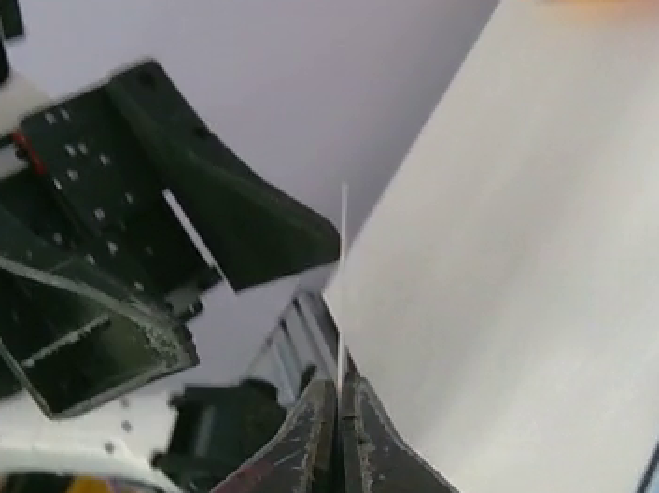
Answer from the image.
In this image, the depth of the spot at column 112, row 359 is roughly 24 cm.
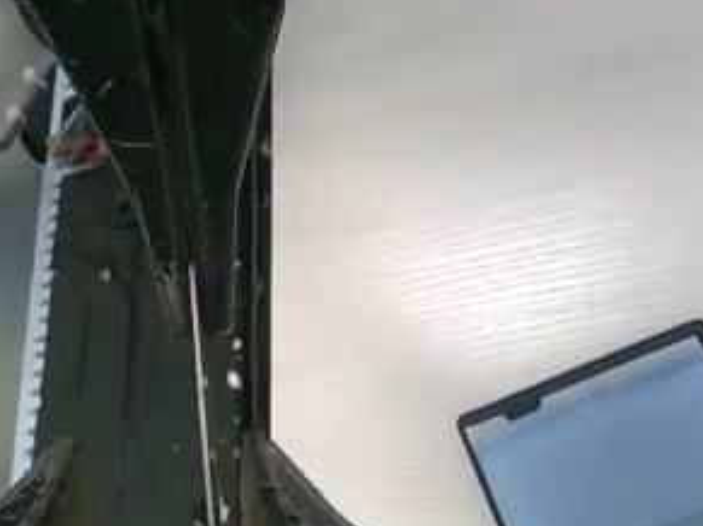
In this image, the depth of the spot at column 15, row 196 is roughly 55 cm.
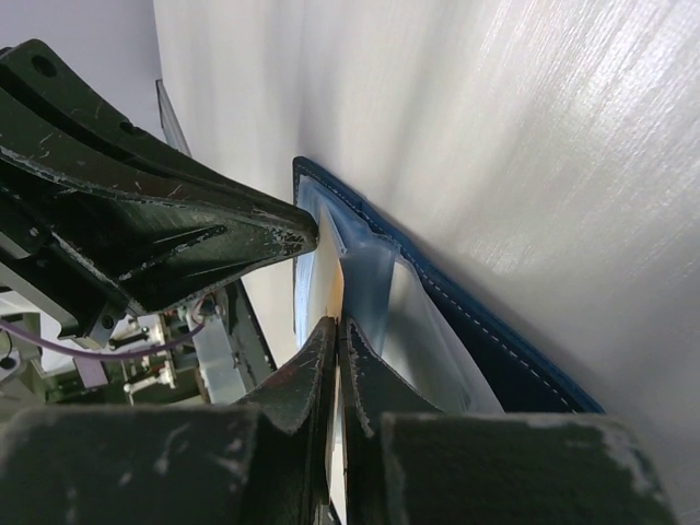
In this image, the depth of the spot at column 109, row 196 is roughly 14 cm.
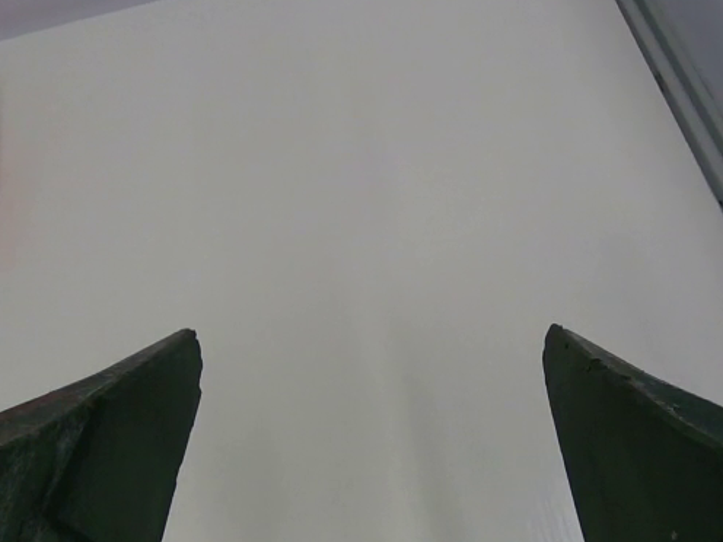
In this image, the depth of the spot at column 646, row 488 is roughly 9 cm.
